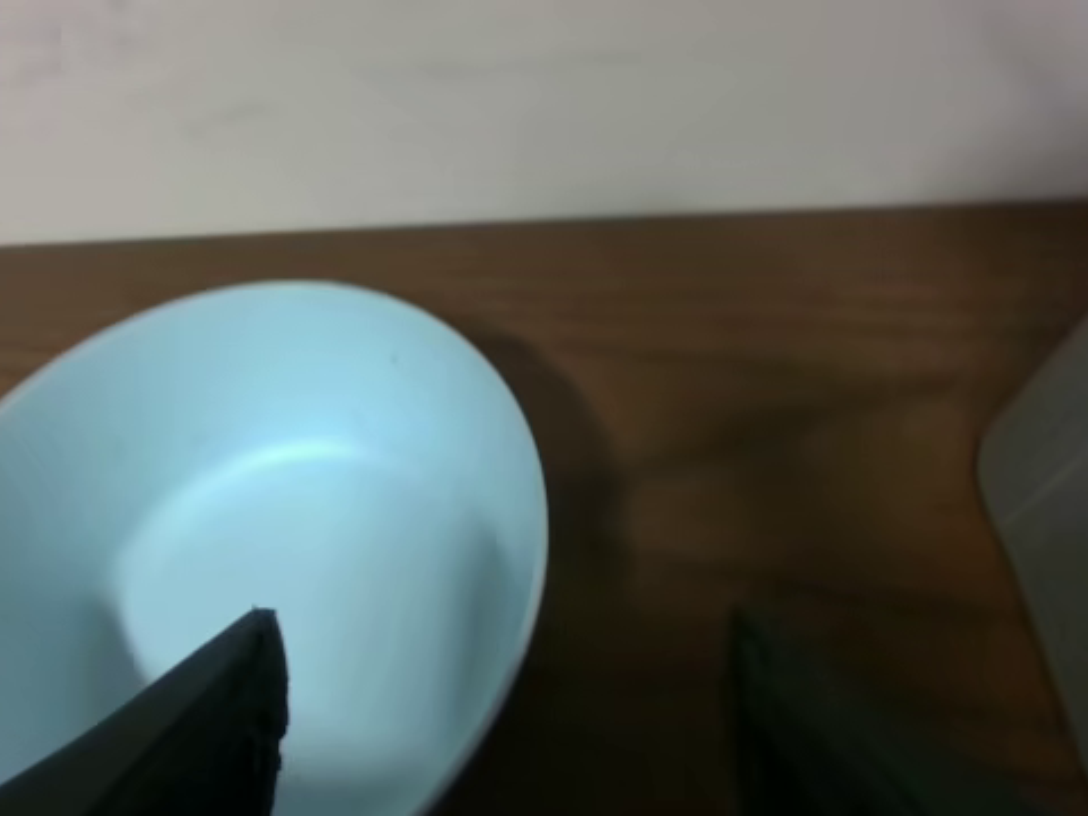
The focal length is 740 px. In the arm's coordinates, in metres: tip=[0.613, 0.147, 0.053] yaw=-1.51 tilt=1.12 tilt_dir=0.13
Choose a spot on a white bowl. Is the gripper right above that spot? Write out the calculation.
White bowl: pixel (266, 452)
Spot straight below the gripper: (535, 780)
Error right in the picture ≈ -0.065 m
Error up in the picture ≈ 0.076 m
Picture right, in the arm's axes = (cos(yaw), sin(yaw)) = (cos(-1.51), sin(-1.51)) = (0.061, -0.998)
Picture up, in the arm's axes = (-sin(yaw), cos(yaw)) = (0.998, 0.061)
Move = error right × picture right + error up × picture up = -0.065 × (0.061, -0.998) + 0.076 × (0.998, 0.061) = (0.072, 0.070) m
Goal = tip + move = (0.613, 0.147) + (0.072, 0.070) = (0.685, 0.217) m
Length of the move = √(0.072² + 0.070²) = 0.100 m
Lined up (within 0.02 m)? 0.100 ≥ 0.02, so no
